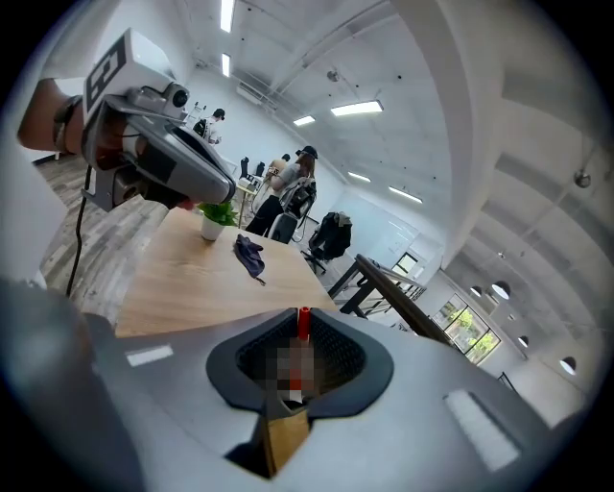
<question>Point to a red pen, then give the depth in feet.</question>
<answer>304,323, 0.3 ft</answer>
